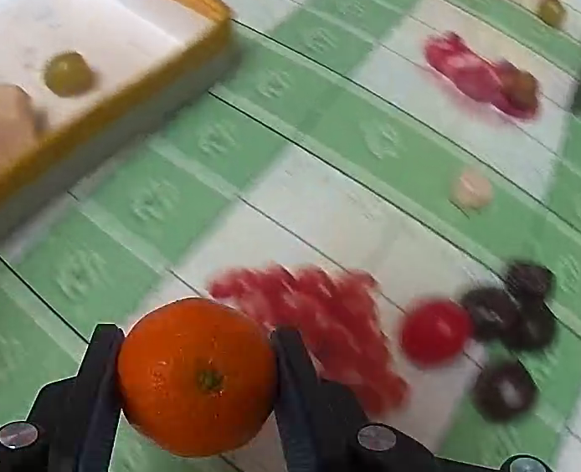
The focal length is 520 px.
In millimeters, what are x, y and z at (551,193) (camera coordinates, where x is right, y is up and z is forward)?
(153, 22, 271)

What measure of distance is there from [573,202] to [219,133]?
208 mm

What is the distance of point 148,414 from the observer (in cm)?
9.5

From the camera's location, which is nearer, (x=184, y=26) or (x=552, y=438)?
(x=552, y=438)

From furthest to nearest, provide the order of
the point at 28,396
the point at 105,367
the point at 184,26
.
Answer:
the point at 184,26, the point at 28,396, the point at 105,367

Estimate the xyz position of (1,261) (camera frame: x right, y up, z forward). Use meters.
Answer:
(-0.128, -0.013, 0.205)

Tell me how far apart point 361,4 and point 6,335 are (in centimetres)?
30.2

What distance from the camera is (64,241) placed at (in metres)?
0.21

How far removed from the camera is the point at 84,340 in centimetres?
19.5

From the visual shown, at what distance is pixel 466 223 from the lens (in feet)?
0.82

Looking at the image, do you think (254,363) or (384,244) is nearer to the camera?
(254,363)

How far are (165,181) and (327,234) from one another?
80 millimetres

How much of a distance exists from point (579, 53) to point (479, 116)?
0.515 ft

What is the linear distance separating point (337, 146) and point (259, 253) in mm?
76

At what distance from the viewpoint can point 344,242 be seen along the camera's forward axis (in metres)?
0.23

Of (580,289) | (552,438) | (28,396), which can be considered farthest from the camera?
(580,289)

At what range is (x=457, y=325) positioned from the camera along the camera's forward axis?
18.9 cm

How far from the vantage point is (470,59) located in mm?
320

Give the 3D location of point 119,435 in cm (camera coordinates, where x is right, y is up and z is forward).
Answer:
(-6.2, -7.7, 17.8)

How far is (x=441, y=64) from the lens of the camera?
311mm

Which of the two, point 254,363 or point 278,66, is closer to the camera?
point 254,363

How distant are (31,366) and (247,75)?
19.1cm

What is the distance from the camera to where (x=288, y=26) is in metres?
0.31
